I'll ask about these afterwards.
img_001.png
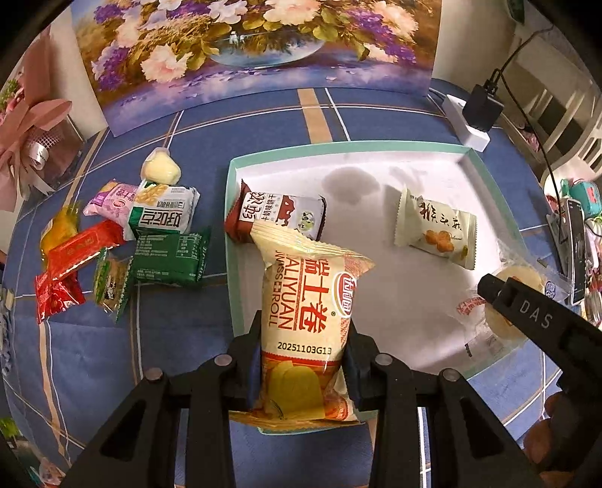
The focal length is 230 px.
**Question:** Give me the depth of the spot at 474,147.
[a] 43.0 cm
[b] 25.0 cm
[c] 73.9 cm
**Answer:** b

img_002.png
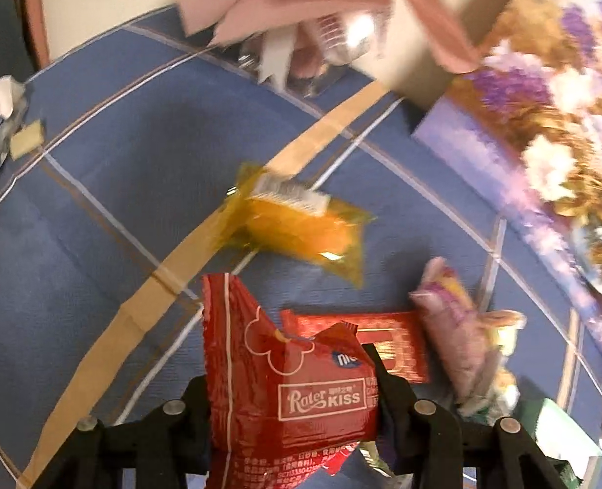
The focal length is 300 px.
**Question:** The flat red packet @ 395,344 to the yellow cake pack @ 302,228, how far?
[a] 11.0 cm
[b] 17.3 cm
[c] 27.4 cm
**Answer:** a

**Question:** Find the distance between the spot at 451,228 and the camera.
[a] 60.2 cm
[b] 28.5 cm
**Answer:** b

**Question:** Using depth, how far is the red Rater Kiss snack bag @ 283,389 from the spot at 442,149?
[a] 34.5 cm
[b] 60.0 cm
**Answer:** a

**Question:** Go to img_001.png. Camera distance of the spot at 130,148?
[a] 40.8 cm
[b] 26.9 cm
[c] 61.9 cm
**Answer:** b

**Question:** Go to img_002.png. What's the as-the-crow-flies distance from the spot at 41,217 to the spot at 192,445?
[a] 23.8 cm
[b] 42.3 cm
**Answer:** a

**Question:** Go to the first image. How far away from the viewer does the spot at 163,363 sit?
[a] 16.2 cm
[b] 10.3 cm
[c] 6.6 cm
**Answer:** a

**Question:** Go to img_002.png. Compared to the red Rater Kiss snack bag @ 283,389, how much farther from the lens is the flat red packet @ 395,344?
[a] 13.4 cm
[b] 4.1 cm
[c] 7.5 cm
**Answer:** a

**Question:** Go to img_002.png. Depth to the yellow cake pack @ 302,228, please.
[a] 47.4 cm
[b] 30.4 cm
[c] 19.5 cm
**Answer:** c

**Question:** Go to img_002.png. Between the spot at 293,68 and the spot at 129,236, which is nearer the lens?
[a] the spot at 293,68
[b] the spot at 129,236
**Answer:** b

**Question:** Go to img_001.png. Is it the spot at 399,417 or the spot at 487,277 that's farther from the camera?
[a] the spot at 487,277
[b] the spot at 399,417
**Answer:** a

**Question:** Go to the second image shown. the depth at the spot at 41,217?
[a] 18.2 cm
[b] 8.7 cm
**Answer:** a

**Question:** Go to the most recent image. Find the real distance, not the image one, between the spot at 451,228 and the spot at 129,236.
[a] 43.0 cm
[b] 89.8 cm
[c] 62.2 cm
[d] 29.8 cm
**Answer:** d

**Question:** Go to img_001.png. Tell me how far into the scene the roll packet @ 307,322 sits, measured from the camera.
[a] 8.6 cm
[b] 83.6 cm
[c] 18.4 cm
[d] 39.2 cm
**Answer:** a

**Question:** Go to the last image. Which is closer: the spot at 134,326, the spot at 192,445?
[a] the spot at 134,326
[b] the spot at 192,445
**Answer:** b

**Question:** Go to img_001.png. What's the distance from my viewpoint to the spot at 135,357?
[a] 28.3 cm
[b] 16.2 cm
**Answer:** b

